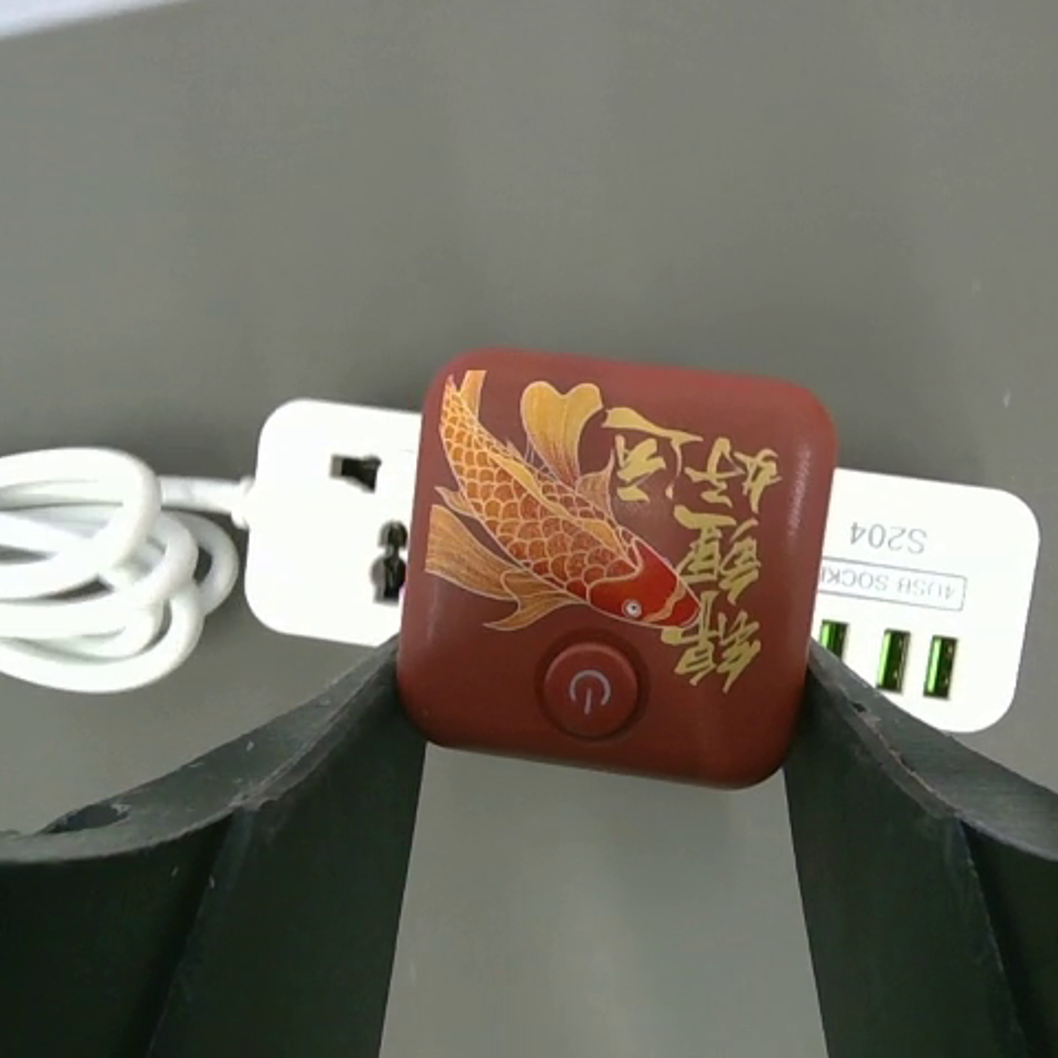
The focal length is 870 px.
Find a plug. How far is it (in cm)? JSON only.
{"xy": [336, 463], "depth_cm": 18.6}
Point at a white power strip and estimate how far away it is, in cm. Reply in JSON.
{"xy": [929, 560], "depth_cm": 17.6}
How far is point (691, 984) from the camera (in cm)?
20.1
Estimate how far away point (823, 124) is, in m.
0.219
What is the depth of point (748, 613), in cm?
11.6
